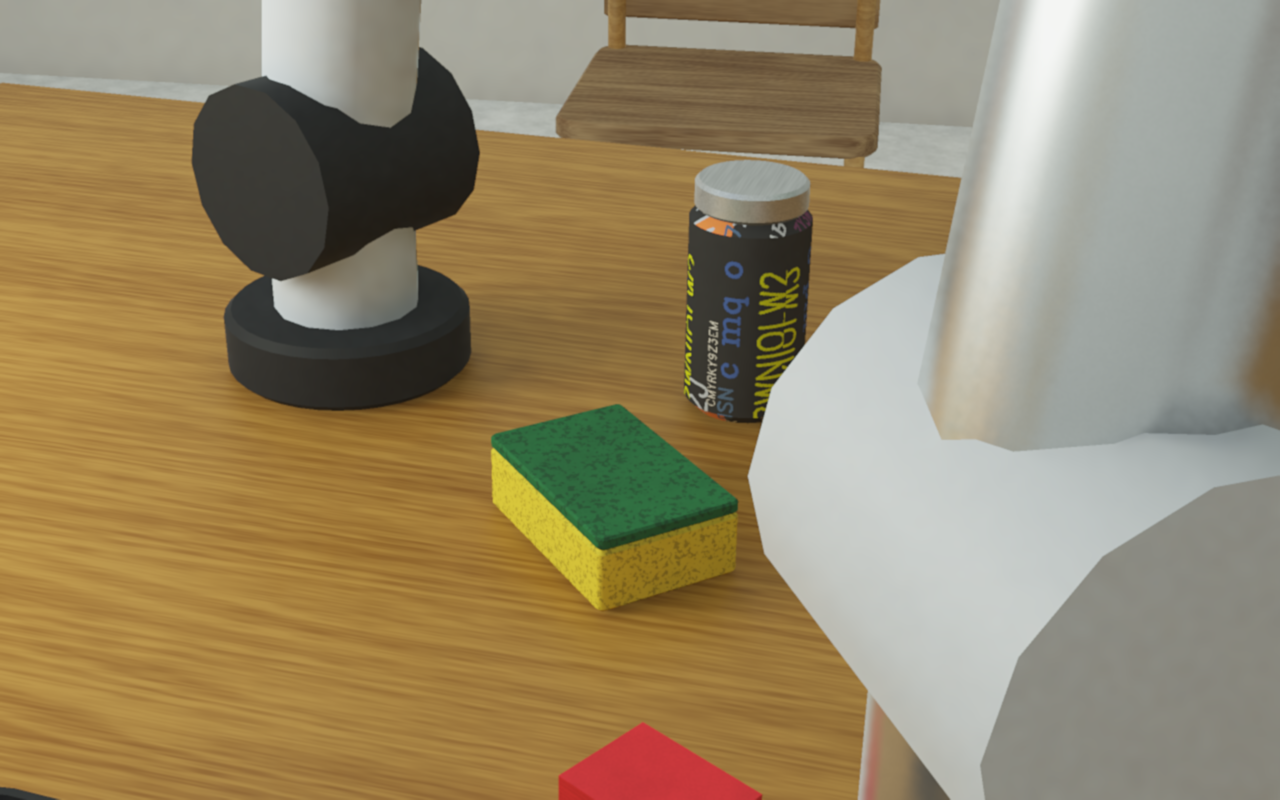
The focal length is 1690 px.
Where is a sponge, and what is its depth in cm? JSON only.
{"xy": [614, 505], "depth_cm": 71.0}
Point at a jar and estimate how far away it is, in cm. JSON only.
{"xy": [745, 285], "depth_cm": 81.7}
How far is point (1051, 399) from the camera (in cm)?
32.7
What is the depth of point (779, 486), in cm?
39.7
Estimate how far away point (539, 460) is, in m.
0.744
